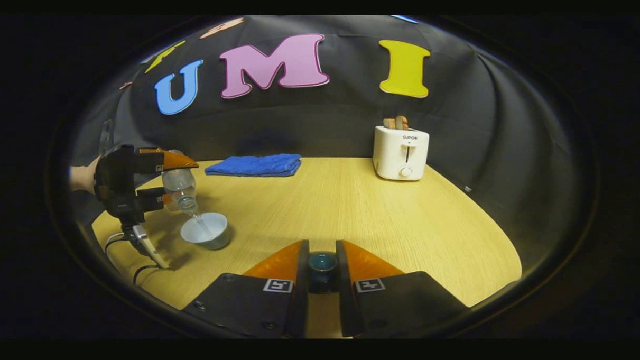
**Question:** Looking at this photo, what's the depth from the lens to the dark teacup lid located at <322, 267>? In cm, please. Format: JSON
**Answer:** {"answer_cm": 10.6}

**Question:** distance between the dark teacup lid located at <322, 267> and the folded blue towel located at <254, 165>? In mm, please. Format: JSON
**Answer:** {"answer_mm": 506}

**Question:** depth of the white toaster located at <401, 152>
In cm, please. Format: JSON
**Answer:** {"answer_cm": 38.1}

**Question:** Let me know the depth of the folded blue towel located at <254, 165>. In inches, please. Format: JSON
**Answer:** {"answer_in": 21.3}

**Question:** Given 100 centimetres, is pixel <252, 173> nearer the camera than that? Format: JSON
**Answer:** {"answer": true}

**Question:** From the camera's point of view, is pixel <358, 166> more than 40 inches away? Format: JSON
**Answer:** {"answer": false}

